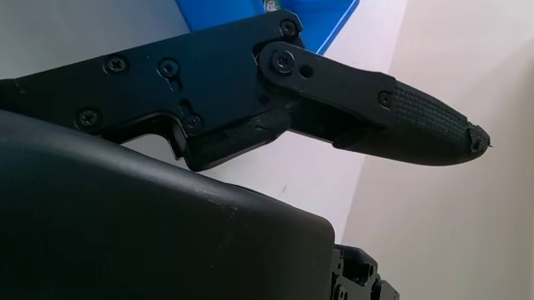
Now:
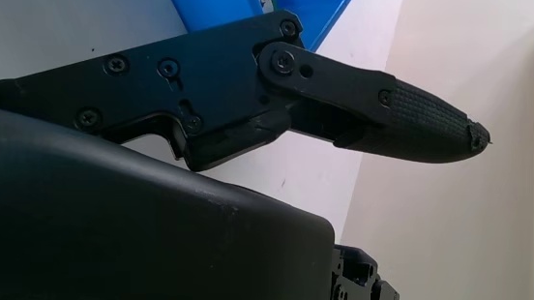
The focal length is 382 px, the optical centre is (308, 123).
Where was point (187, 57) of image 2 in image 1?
on the gripper
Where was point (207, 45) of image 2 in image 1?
on the gripper
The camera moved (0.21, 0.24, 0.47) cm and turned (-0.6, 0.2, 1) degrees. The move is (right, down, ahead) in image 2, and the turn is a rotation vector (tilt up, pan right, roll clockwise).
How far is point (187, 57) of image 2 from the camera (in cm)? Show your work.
Same point in image 1: it moves with the camera, so can't triangulate
Estimated depth ≈ 7.9 cm
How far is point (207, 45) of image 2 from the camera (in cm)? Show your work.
Same point in image 1: it moves with the camera, so can't triangulate
Estimated depth ≈ 8.1 cm
